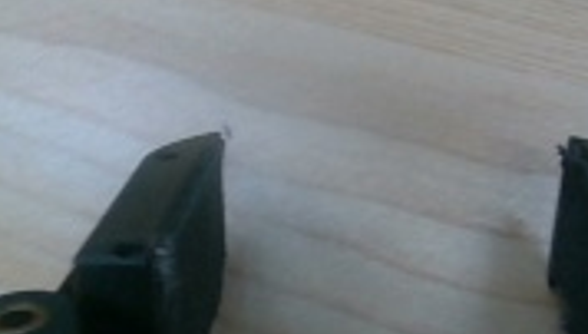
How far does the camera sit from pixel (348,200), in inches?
4.5 in
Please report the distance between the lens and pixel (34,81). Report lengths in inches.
4.9 in
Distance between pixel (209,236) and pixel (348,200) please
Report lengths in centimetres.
3.4 cm
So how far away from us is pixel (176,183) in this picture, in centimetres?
8.1 cm
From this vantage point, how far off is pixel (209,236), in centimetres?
8.6 cm
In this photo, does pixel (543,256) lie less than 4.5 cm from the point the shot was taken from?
no
